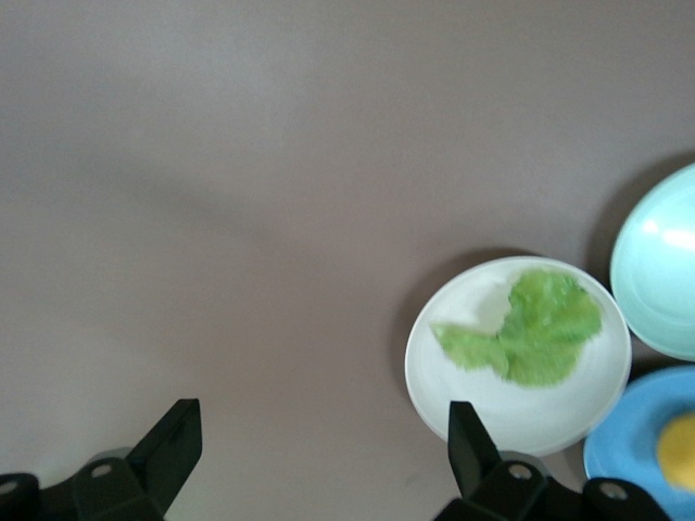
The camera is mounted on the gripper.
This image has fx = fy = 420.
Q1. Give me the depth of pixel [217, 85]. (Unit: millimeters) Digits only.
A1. 402

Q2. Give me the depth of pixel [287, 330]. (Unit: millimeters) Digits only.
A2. 459

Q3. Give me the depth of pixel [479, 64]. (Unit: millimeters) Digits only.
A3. 385

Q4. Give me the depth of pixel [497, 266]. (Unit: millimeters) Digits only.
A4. 414

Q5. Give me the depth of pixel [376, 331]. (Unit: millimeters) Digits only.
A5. 454

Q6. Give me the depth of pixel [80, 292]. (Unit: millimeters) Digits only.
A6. 462

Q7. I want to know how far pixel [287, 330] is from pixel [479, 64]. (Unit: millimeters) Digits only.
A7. 326

